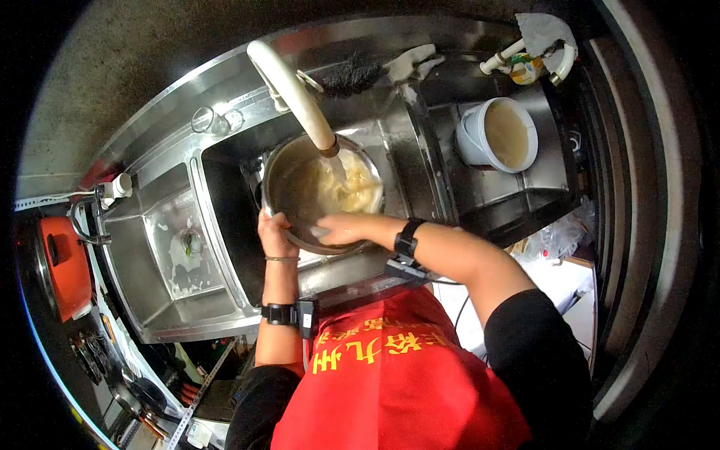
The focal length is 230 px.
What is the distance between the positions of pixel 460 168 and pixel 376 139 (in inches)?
12.86

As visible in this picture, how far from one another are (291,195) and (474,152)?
0.553 metres

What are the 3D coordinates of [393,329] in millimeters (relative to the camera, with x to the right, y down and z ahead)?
(40, 160, 301)

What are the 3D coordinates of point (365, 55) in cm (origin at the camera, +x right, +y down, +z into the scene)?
(-0.1, -36.1, 41.6)

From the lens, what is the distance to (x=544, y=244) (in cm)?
123.0

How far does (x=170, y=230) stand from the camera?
66.5 cm

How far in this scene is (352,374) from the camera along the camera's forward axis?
0.222 metres

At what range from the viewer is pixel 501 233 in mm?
543

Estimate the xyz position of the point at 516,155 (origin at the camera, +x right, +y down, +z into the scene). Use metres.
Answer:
(0.514, -0.214, 0.641)

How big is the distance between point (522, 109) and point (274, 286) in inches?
34.50

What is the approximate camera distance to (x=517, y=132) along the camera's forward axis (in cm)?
61.9

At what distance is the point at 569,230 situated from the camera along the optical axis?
1.153m

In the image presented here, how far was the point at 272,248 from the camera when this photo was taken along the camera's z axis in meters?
0.352

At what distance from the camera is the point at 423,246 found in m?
0.323

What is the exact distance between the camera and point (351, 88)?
0.440 meters

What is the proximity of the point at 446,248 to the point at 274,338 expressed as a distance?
302mm

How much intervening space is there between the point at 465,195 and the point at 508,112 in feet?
1.157
